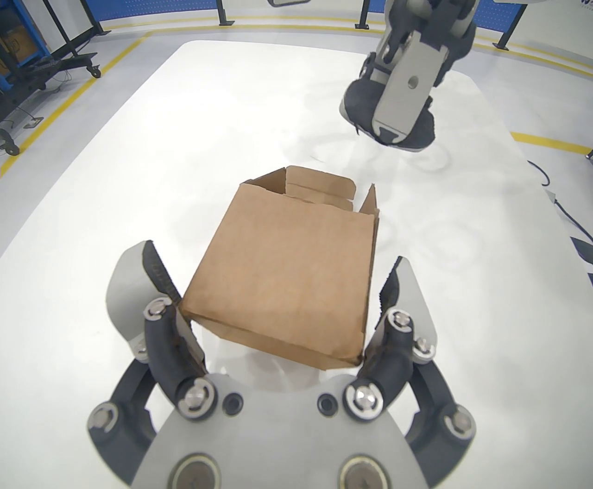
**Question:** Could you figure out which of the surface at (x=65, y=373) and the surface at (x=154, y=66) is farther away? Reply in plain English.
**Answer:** The surface at (x=154, y=66), by depth.

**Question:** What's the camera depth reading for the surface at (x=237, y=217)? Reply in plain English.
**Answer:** Estimated at 4.6 inches.

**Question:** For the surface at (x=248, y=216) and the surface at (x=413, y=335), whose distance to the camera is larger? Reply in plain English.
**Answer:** The more distant is the surface at (x=248, y=216).

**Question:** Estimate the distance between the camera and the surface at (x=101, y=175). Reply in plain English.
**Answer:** Looks like 9.7 inches.

